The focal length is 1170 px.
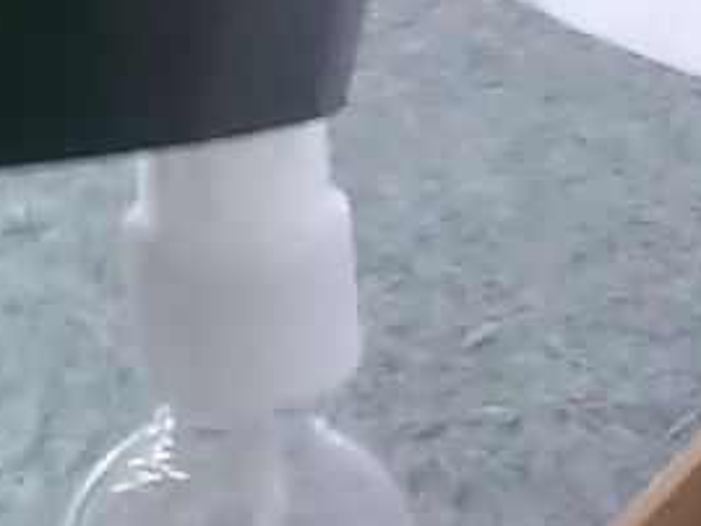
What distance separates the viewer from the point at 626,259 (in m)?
0.453

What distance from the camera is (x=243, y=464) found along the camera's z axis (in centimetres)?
10.5

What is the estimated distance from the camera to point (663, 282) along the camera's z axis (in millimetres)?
444

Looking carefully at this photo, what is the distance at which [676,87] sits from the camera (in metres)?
0.544

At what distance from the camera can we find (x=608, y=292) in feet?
1.438

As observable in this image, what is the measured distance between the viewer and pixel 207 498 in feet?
0.349
